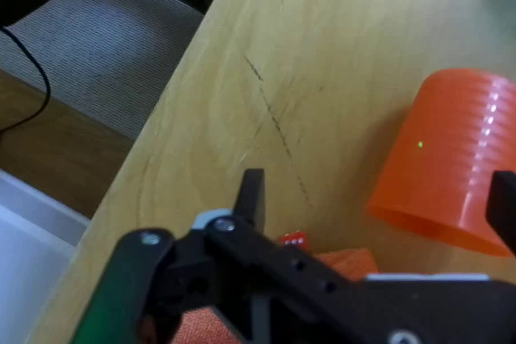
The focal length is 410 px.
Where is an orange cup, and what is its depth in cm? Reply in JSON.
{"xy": [449, 158], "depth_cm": 19.6}
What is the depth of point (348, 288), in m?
0.083
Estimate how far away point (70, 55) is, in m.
1.060
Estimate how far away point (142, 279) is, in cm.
9.2
